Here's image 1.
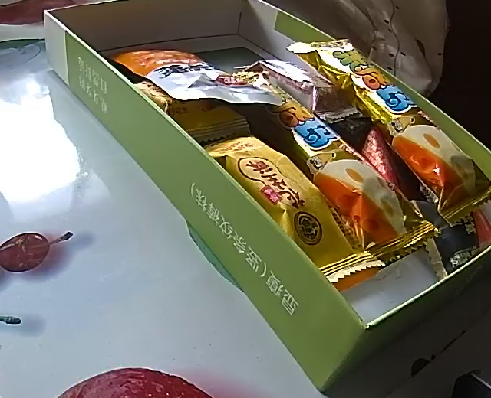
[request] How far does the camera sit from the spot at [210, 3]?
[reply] 12.4 in
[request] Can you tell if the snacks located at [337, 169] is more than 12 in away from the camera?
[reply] No
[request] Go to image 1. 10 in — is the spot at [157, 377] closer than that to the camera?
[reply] Yes
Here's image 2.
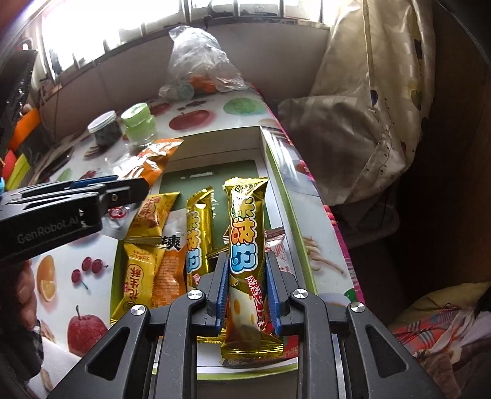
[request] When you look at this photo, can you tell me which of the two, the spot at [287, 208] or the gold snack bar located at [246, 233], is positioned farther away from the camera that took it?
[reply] The spot at [287, 208]
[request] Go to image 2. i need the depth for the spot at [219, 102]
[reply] 14.5 in
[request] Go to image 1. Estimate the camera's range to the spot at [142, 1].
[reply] 11.1 in
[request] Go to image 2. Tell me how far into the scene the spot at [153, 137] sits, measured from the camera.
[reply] 11.7 in
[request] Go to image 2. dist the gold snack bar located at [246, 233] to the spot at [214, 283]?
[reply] 1.5 in
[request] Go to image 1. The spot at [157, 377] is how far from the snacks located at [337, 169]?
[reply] 4.3 in
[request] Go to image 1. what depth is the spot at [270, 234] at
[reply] 5.5 in
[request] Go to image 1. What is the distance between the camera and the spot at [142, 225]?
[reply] 6.9 in
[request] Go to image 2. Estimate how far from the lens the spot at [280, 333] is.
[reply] 2.5 in
